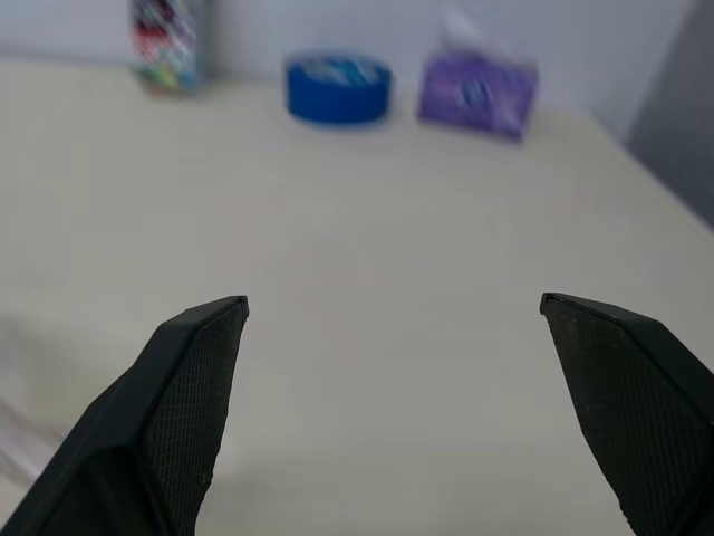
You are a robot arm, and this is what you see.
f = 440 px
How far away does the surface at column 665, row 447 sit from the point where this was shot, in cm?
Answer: 6.5
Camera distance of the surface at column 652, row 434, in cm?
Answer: 6.8
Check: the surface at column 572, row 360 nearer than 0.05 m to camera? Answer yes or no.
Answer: No
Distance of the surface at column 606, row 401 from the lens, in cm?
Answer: 8.0
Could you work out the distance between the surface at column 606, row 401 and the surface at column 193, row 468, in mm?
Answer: 73
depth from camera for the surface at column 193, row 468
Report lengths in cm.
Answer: 7.2
